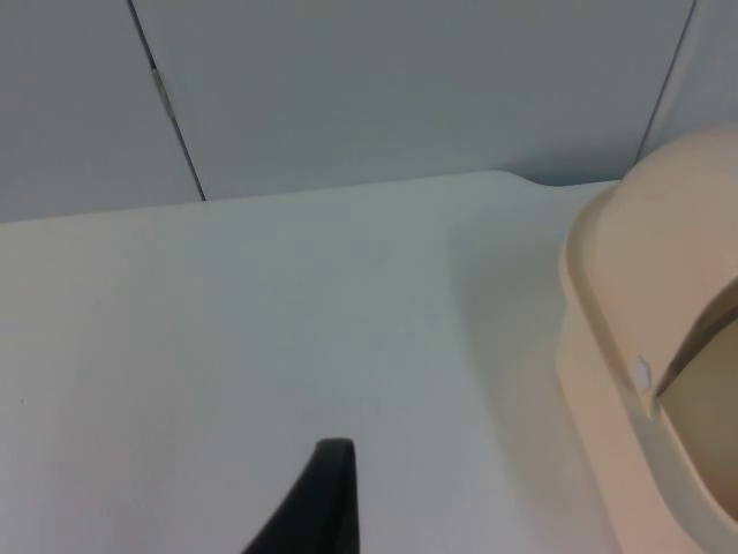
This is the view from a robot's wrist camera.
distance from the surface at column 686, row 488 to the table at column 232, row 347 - 13.2 inches.
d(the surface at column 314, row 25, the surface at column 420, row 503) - 13.2 inches.
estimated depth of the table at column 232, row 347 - 21.5 inches.
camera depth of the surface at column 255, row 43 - 19.8 inches.
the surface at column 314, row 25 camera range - 19.6 inches.
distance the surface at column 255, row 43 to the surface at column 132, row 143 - 5.5 inches.
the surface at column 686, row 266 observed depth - 12.6 inches.
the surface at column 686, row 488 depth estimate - 13.4 inches.
